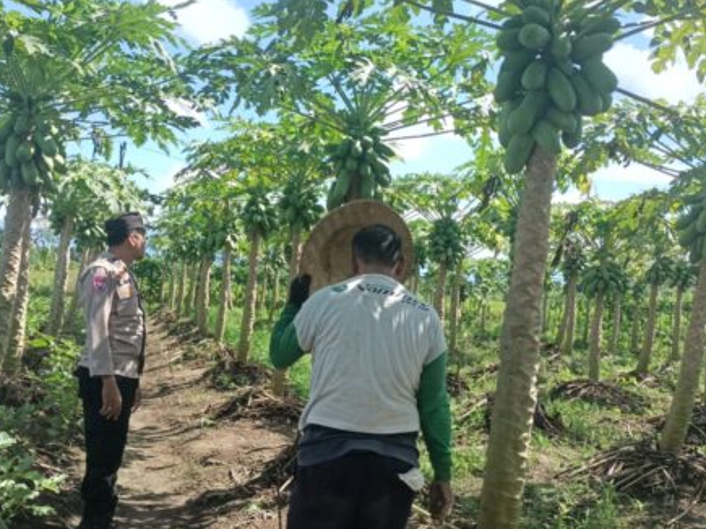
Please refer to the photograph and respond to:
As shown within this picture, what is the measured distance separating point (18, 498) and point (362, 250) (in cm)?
230

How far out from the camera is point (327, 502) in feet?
8.46

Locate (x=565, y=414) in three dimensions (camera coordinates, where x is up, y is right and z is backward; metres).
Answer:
(-2.28, 3.21, -10.59)

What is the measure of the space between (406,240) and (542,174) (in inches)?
37.8

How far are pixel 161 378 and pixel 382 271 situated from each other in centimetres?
1121

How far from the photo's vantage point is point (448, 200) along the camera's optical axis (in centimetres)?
1507

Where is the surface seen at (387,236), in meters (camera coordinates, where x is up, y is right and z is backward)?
(0.12, 0.14, -2.96)

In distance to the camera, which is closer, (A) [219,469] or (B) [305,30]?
(B) [305,30]

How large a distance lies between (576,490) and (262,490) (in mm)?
2949

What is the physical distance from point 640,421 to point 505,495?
8.40 m

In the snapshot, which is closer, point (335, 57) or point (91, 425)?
point (91, 425)

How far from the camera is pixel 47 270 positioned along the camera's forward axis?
2145 inches

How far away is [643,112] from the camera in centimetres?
763

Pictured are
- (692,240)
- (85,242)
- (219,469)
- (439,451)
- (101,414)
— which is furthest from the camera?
(85,242)

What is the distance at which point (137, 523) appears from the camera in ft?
17.0

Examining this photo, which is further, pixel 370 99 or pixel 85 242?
pixel 85 242

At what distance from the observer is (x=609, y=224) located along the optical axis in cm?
1041

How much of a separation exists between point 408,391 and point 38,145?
5013 mm

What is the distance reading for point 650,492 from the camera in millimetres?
6700

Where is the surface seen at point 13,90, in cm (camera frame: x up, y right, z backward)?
(167, -325, -639)

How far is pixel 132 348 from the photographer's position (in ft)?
14.6

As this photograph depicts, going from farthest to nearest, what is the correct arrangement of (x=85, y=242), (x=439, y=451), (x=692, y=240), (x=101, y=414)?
1. (x=85, y=242)
2. (x=692, y=240)
3. (x=101, y=414)
4. (x=439, y=451)

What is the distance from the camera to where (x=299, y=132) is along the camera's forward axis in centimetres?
887
